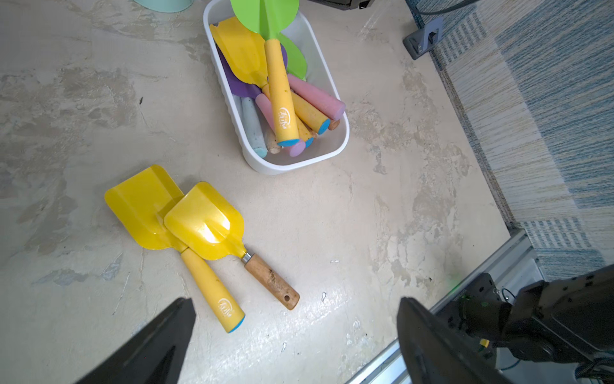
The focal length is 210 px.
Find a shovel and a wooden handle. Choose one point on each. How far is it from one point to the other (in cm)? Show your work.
Shovel: at (139, 200), depth ≈ 24.1 cm
Wooden handle: at (259, 268), depth ≈ 27.0 cm
Offset across the image ≈ 15.3 cm
Depth offset = 27.0 - 24.1 = 2.9 cm
Straight-line distance = sqrt(offset across the image^2 + depth offset^2) = sqrt(15.3^2 + 2.9^2) = 15.6 cm
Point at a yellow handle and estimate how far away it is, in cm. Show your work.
Location: (229, 312)
Edges: (187, 248), (237, 326)
Span in the image = sqrt((237 - 187)^2 + (326 - 248)^2) = 93 px
True span ≈ 10.1 cm
Depth = focal length * true span / span in the image = 210 * 10.1 / 93 = 22.8 cm
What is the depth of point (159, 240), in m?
0.247
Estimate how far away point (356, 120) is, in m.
0.422
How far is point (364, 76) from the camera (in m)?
0.460
